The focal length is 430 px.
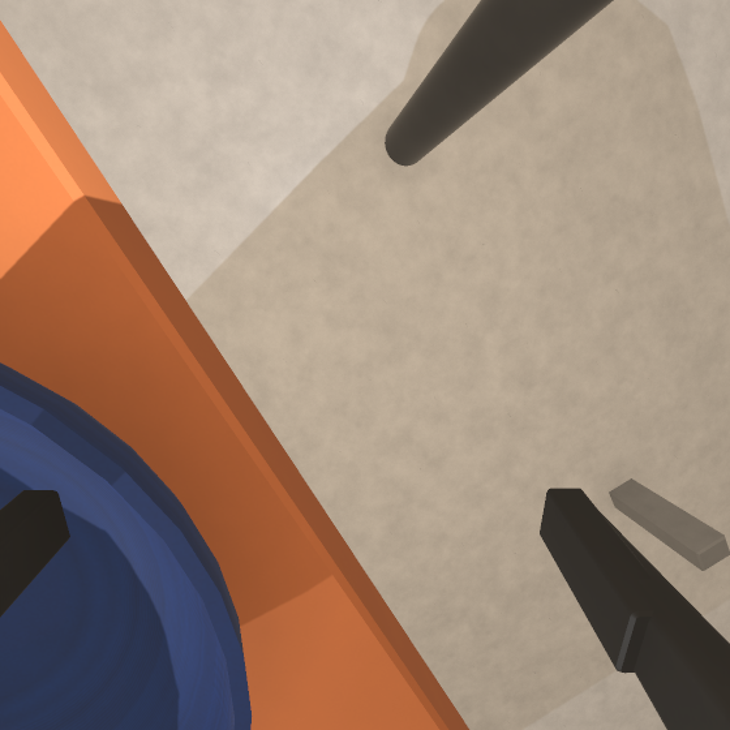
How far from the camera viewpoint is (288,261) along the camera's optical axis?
0.917 m

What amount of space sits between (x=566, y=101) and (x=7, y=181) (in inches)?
44.57

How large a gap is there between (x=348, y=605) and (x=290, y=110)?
3.079 ft

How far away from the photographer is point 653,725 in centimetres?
142.8

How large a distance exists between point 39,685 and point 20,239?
112mm

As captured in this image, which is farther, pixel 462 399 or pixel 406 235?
pixel 462 399

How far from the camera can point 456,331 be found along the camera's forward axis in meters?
1.015

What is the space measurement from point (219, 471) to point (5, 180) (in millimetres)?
79

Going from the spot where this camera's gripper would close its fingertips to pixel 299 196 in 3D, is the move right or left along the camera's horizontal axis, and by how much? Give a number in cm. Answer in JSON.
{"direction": "left", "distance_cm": 12.4}

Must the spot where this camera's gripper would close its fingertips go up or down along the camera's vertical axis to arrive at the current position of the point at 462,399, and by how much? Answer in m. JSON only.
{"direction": "down", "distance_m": 0.054}

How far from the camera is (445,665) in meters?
1.223

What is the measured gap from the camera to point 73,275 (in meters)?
0.097

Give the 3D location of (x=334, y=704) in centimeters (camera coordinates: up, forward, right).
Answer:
(-10.6, 13.5, -1.0)

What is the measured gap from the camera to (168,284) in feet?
0.395

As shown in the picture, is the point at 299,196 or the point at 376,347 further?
the point at 376,347

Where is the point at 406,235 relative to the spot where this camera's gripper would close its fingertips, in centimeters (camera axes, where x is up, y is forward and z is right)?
(31.4, 85.9, 10.2)

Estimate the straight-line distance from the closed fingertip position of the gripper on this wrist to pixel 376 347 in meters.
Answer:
0.905

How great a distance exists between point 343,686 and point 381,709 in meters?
0.017

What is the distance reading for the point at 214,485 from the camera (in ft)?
0.371

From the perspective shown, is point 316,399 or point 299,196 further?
point 316,399

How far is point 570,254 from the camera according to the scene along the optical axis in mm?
1022

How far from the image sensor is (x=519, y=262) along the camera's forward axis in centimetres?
100.5

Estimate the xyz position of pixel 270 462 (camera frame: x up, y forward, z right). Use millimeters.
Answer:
(-27, 120, -26)

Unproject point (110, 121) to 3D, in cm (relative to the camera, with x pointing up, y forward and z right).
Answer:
(45.4, 80.9, -47.6)

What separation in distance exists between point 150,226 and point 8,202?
87.5 cm
